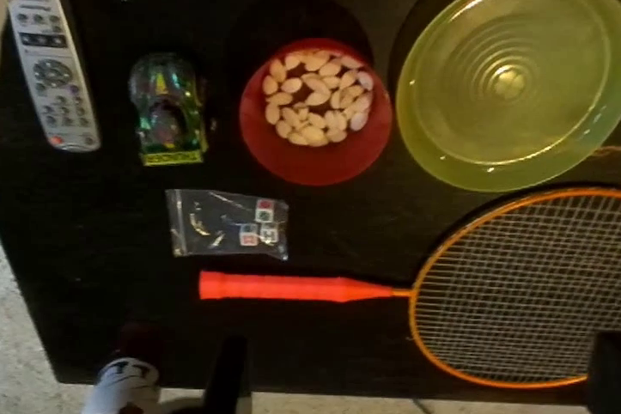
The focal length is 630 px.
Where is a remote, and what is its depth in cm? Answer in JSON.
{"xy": [45, 45], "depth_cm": 48.0}
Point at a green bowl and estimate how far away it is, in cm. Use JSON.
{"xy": [518, 77], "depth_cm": 50.8}
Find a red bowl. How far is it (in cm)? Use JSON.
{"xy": [323, 165], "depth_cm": 55.1}
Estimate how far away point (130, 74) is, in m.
0.502
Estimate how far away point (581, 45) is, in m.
0.486
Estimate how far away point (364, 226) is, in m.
0.628
